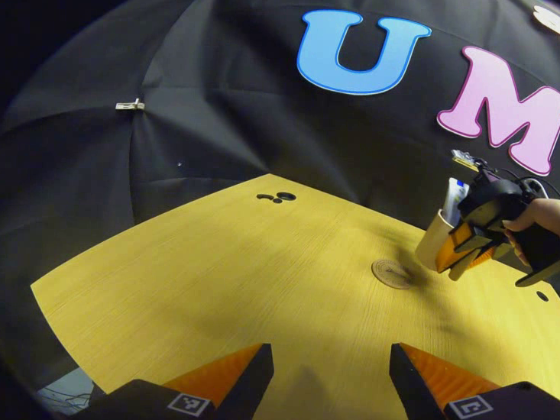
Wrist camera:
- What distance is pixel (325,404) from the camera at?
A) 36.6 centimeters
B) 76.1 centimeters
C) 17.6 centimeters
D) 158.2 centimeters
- C
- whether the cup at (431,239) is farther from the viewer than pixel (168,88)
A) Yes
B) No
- B
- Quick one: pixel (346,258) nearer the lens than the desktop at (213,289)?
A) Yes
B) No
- B
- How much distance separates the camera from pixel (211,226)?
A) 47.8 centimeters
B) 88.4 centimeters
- A
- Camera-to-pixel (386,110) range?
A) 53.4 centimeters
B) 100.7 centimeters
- A
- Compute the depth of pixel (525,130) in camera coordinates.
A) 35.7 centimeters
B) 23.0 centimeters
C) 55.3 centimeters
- A
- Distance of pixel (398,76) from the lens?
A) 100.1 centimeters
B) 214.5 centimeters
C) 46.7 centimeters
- C
